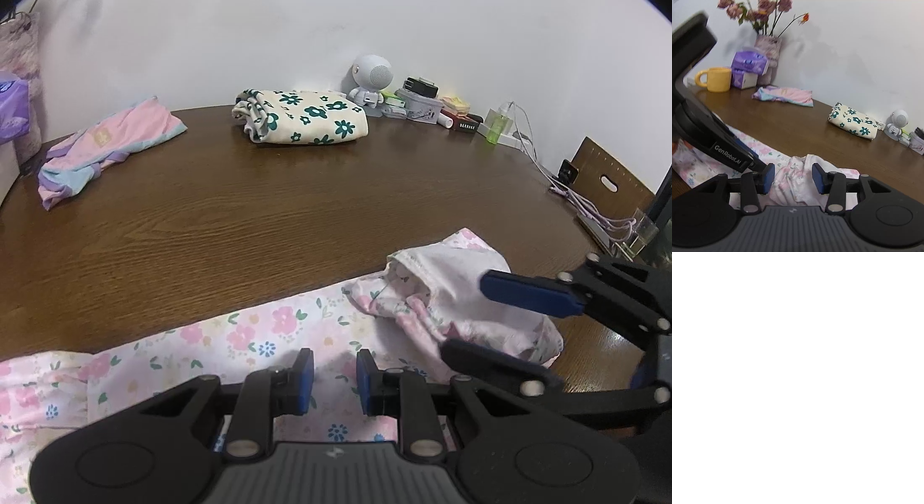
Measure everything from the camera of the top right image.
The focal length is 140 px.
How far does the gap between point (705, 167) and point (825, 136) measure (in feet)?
0.97

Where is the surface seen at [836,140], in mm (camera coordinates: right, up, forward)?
(104, -38, 383)

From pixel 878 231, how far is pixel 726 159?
0.12 meters

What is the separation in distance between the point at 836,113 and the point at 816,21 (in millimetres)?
476

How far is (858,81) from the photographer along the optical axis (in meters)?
0.59

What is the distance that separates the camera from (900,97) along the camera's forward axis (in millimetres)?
540

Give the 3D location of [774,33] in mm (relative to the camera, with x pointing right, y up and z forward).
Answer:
(-114, 477, 630)

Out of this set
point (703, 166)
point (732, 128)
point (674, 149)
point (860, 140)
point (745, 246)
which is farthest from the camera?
point (860, 140)

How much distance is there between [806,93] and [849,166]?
0.39m

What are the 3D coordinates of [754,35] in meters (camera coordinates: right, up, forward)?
(-0.244, 0.523, 0.685)

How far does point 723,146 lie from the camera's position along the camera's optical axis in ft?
0.36

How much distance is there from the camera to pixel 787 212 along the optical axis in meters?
0.05

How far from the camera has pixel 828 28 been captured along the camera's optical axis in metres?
0.55

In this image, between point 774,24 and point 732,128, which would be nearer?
point 732,128

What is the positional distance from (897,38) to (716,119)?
2.413 feet

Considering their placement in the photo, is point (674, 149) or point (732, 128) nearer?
point (674, 149)

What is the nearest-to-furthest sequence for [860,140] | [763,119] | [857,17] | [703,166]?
1. [703,166]
2. [763,119]
3. [860,140]
4. [857,17]

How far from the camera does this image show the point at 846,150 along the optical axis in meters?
0.35

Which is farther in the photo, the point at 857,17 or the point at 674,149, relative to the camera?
the point at 857,17

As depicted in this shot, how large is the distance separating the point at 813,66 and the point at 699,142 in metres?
0.65

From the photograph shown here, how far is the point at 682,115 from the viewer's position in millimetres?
81

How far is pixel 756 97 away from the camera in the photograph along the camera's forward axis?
478 mm

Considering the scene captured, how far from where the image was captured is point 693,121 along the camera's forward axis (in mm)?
86
